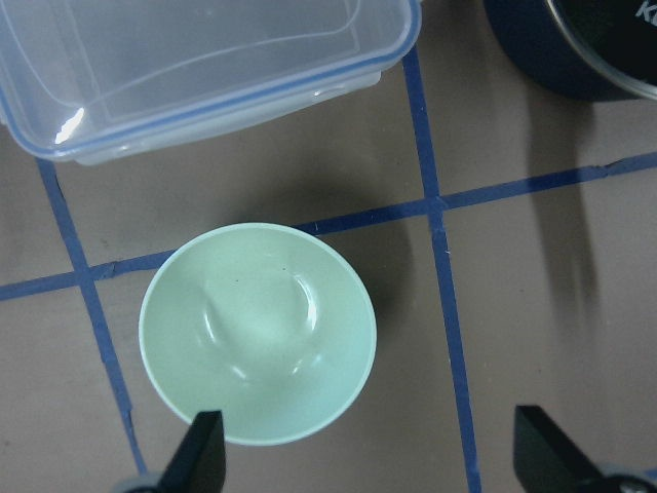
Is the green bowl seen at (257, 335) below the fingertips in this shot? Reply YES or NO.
NO

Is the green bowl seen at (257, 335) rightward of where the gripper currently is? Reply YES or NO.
NO

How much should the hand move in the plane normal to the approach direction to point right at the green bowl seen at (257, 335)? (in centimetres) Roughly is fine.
6 centimetres to the left, 2 centimetres down

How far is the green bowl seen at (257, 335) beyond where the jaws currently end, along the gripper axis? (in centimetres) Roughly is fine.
17 centimetres

